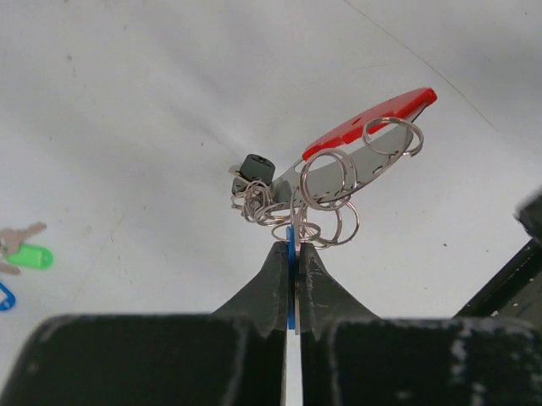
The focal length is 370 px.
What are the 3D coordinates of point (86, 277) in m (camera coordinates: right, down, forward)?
(-0.183, 0.074, 0.377)

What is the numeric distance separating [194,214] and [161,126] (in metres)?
0.085

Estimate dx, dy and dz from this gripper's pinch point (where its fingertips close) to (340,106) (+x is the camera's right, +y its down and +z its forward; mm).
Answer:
(51, -104, 166)

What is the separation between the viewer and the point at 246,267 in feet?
1.168

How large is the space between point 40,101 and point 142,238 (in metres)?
0.154

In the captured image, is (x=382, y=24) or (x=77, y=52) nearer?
(x=382, y=24)

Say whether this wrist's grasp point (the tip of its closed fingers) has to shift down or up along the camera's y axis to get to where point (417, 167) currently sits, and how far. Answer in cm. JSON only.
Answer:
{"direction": "up", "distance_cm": 5.1}

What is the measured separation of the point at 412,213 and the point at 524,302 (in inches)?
5.57

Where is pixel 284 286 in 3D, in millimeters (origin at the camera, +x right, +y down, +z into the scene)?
(4, 22, 97)

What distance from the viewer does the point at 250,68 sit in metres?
0.318

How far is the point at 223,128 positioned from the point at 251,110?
0.030 m

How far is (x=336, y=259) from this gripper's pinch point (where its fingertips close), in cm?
20.5

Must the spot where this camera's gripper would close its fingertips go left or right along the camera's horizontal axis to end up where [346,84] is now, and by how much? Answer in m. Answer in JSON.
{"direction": "right", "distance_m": 0.055}

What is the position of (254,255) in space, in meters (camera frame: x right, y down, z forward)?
(-0.015, 0.051, 0.353)

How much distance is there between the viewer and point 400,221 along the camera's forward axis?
32.9cm

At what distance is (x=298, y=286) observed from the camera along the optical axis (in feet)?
0.330

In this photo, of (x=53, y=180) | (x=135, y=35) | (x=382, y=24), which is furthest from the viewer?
(x=53, y=180)

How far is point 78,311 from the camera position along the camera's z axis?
387mm

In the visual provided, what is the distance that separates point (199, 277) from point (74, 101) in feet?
0.648

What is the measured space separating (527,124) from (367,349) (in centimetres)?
35.2

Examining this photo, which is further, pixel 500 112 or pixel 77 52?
pixel 77 52

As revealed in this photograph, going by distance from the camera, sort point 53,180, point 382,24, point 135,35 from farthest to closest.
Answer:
point 53,180 → point 135,35 → point 382,24

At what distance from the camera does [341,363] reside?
32mm

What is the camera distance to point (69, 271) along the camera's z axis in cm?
37.9

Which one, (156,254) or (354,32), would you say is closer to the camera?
(354,32)

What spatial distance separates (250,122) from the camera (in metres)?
0.327

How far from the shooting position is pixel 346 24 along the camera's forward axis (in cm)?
30.1
